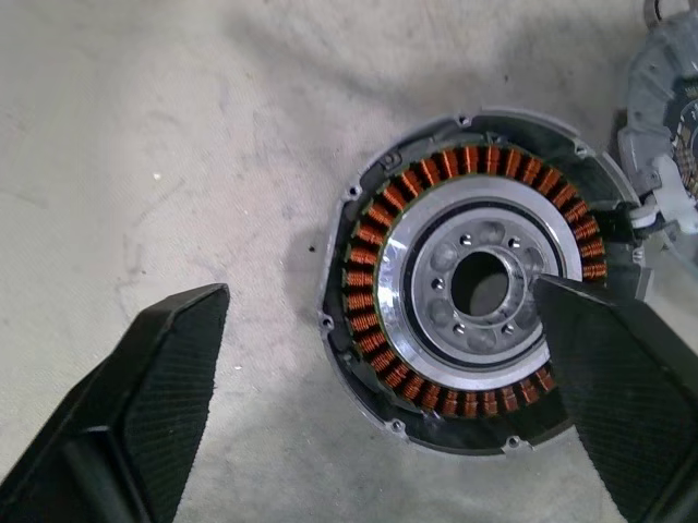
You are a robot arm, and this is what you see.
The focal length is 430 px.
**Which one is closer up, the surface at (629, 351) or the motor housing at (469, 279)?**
The surface at (629, 351).

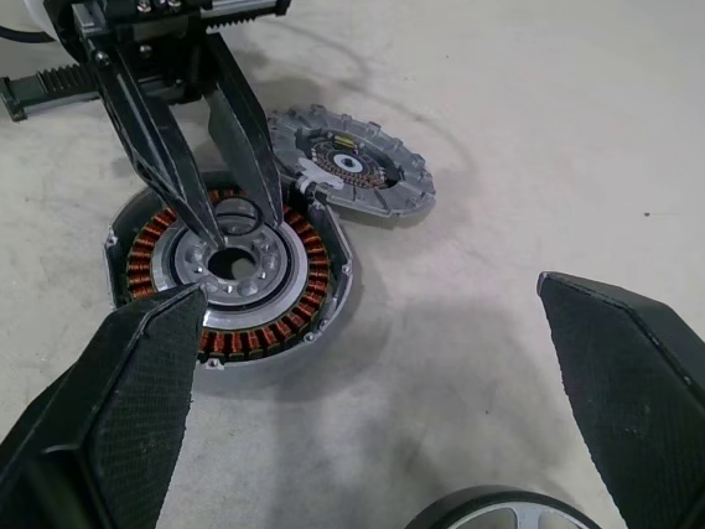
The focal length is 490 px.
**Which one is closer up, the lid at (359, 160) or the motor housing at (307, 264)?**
The motor housing.

